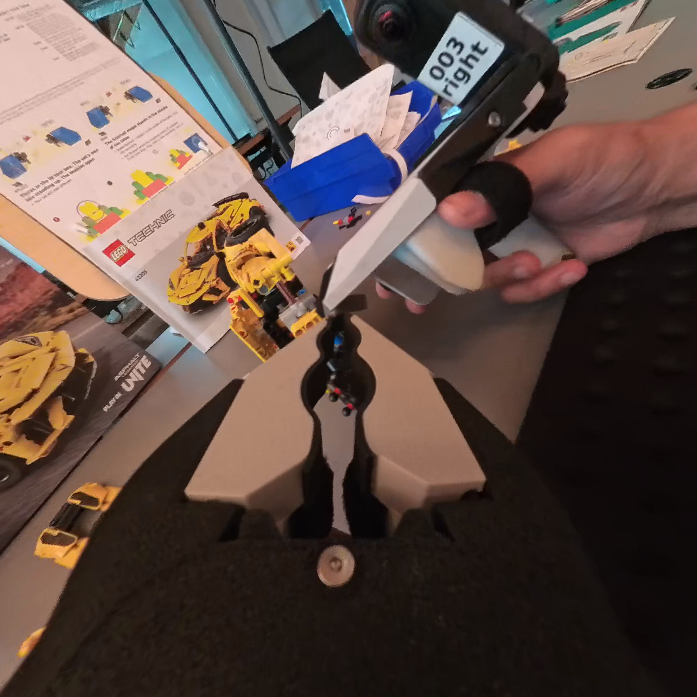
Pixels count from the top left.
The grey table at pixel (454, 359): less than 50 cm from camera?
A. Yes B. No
A
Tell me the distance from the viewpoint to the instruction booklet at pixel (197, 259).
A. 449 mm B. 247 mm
A
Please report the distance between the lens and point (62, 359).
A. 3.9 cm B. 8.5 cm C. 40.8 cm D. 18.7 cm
C
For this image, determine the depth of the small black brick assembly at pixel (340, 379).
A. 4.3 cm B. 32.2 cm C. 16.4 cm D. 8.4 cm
C
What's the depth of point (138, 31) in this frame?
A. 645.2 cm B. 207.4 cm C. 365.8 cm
C
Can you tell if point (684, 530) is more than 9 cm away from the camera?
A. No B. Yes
B
